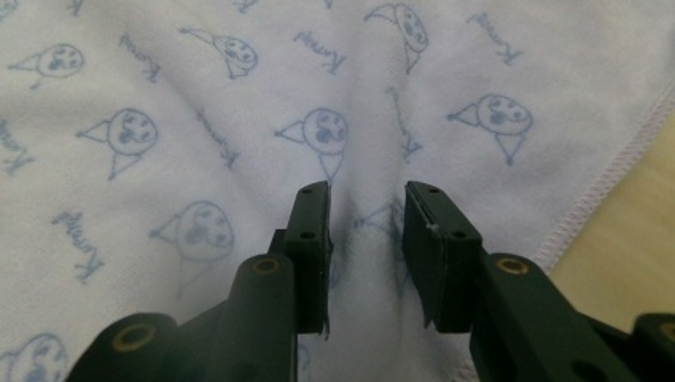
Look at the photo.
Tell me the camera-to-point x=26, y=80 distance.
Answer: 151 mm
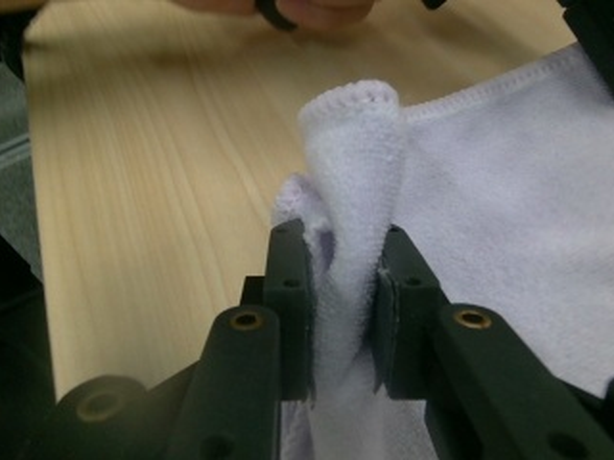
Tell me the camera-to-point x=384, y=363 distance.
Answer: 82 mm
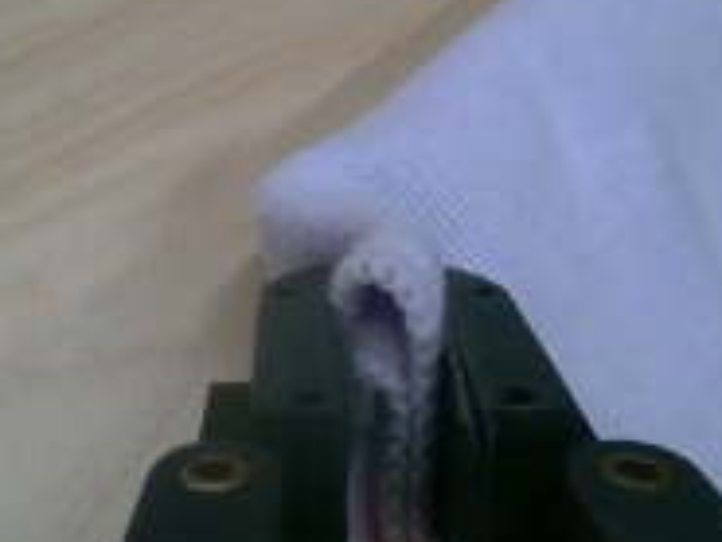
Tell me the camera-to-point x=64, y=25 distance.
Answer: 138 mm
